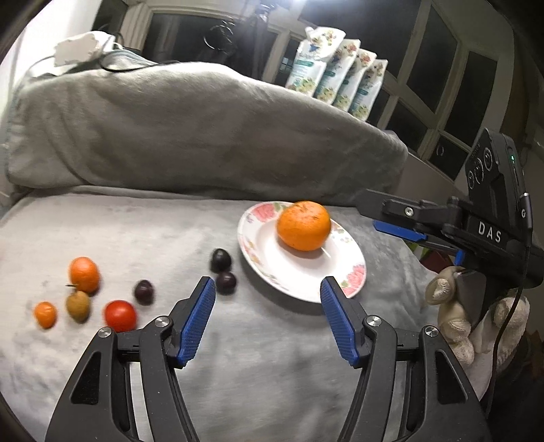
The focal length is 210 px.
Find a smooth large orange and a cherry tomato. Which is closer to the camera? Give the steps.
Smooth large orange: at (303, 226), depth ≈ 25.6 cm
Cherry tomato: at (119, 313), depth ≈ 13.1 cm
Compare the depths: 13.1 < 25.6
Closer: cherry tomato
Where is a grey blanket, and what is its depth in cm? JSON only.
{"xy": [267, 375], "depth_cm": 15.0}
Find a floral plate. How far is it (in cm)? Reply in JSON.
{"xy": [297, 273], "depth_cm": 25.8}
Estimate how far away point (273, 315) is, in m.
0.204
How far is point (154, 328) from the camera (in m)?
0.068
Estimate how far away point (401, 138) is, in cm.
135.5
